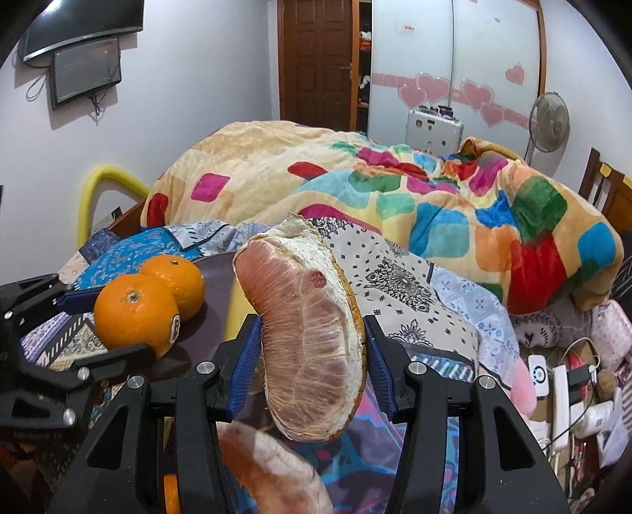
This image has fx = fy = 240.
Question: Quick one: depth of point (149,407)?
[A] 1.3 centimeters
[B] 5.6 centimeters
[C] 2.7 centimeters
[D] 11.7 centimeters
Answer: B

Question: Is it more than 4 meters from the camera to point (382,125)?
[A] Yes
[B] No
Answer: B

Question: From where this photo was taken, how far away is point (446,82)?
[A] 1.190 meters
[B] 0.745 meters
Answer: A

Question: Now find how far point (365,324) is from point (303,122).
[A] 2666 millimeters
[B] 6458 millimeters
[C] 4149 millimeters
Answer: A

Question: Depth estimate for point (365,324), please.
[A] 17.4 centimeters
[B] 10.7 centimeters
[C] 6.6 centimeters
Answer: B

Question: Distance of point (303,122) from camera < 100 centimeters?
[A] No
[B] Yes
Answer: A

